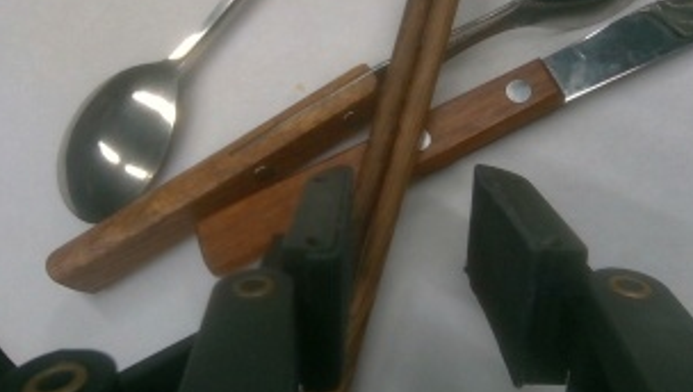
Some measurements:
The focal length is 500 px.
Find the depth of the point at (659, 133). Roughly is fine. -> 117 millimetres
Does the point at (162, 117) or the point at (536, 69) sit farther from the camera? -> the point at (162, 117)
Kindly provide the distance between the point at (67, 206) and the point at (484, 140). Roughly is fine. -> 124 millimetres
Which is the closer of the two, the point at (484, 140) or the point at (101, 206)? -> the point at (484, 140)
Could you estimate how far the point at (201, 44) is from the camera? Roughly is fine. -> 156 millimetres
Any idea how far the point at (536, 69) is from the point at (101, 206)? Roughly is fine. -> 128 millimetres
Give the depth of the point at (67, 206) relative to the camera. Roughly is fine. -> 153 millimetres
